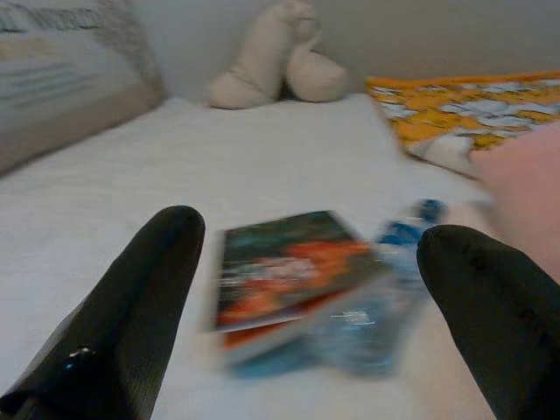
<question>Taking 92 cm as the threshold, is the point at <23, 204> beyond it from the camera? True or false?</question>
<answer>False</answer>
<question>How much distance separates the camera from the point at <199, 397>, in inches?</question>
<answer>9.8 in</answer>
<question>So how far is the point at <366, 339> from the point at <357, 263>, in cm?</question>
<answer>5.6 cm</answer>
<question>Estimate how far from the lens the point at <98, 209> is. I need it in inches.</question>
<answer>21.1 in</answer>
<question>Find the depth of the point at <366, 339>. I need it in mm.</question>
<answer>264 mm</answer>
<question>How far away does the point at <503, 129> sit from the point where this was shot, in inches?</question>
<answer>27.4 in</answer>
